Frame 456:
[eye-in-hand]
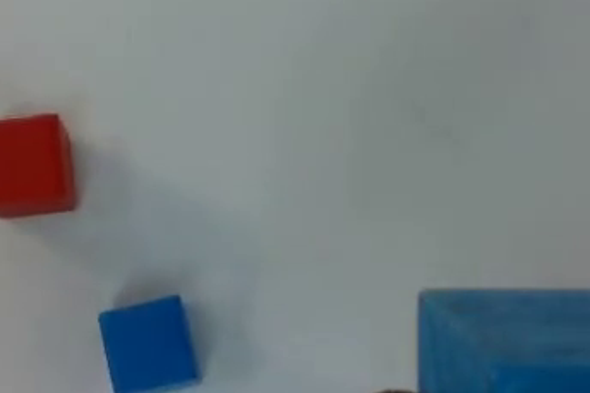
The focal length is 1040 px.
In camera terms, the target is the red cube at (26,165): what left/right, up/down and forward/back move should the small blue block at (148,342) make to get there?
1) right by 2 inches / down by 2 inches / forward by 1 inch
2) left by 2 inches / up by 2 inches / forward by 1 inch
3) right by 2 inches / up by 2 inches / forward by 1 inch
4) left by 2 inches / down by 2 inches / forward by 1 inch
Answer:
2)
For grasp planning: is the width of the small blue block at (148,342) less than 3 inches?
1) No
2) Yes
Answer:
2)
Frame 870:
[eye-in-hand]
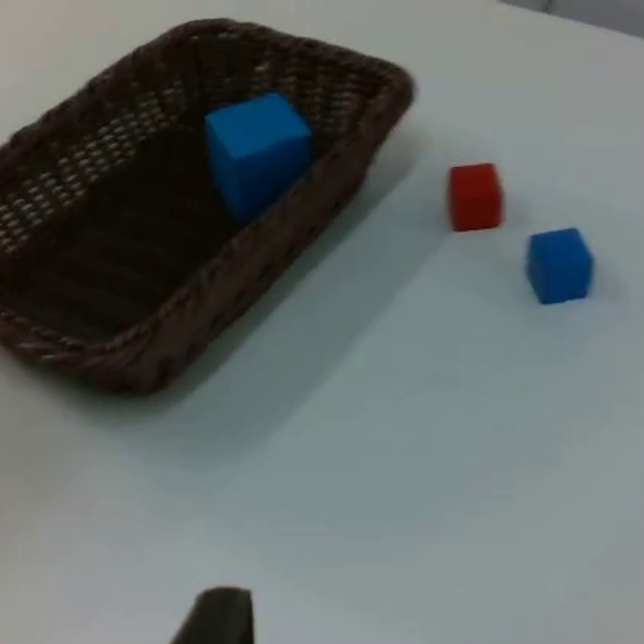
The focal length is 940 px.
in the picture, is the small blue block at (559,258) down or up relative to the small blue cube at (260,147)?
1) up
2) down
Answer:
2)
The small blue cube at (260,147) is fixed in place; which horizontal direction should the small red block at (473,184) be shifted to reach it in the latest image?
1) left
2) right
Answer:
1)
